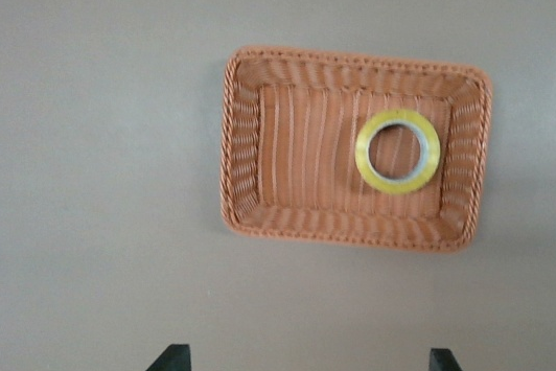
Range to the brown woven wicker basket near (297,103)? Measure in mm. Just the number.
573
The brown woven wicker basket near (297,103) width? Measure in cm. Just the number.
24
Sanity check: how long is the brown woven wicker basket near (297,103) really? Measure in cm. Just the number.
34
